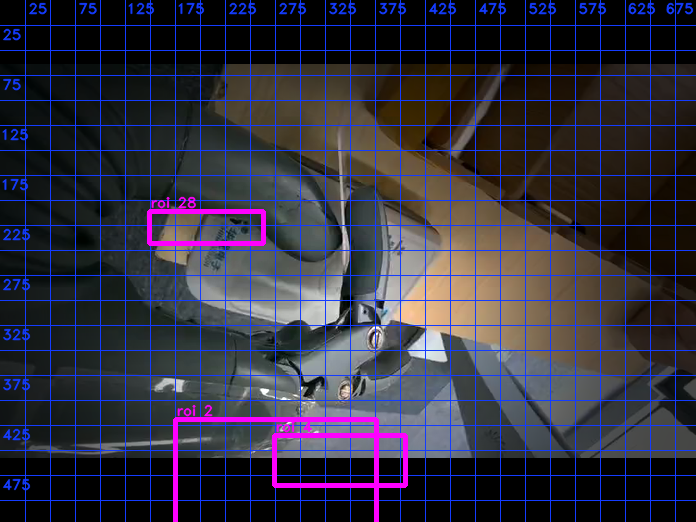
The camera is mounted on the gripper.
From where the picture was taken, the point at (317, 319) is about 0.208m away.
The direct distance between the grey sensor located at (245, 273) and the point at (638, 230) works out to 0.198m.
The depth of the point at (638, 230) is 0.174m.
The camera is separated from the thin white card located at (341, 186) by 0.167m.
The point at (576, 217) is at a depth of 0.178m.
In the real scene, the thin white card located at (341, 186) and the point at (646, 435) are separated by 3.634m, point to point.
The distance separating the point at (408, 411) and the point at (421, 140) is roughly 1.945m.
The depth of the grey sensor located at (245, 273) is 0.183m.
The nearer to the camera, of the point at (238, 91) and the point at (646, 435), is the point at (238, 91).
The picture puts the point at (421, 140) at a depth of 0.130m.
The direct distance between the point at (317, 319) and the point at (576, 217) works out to 0.148m.
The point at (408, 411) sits 1.867m from the camera.
